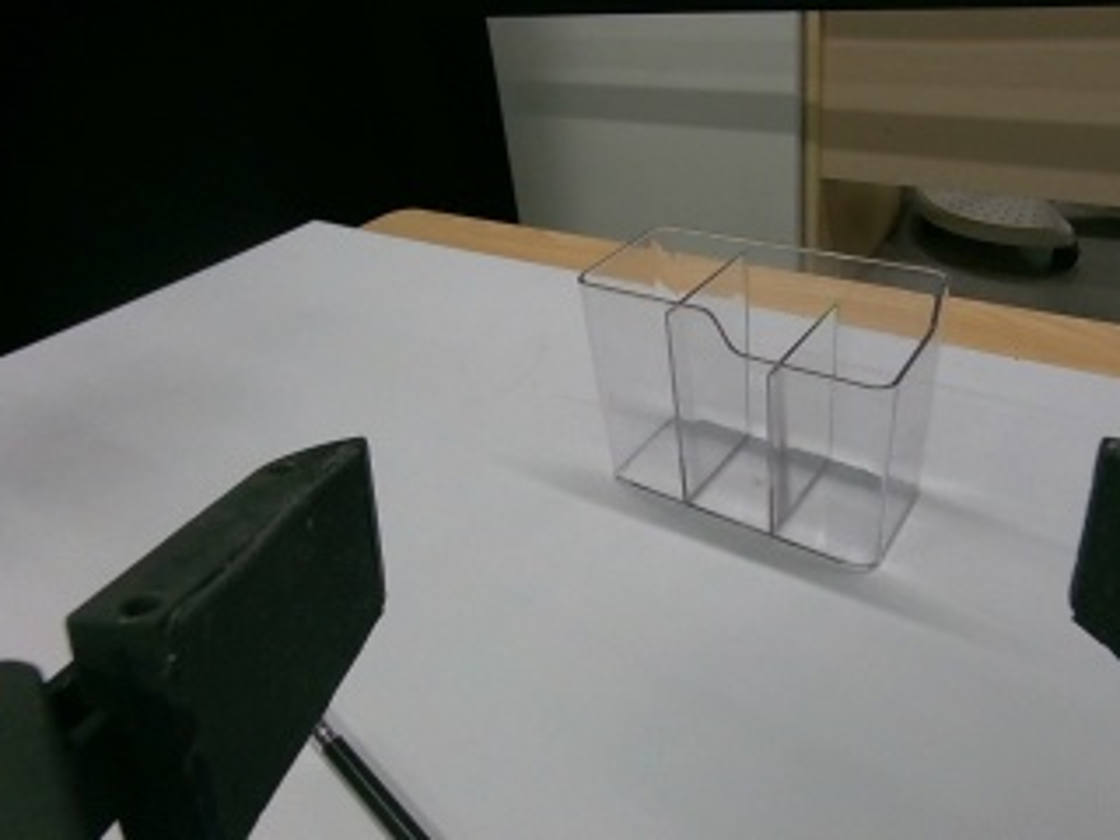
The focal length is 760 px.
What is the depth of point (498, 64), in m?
1.74
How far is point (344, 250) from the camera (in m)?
0.62
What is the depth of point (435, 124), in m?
1.52
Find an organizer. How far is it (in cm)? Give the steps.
Pixel: (754, 442)
Edge pixels: (727, 517), (769, 248)
Span in the image = sqrt((769 - 727)^2 + (517 - 248)^2) = 272 px
True span: about 11.0 cm
Distance from the camera = focal length * true span / span in the image = 760 * 11.0 / 272 = 30.7 cm
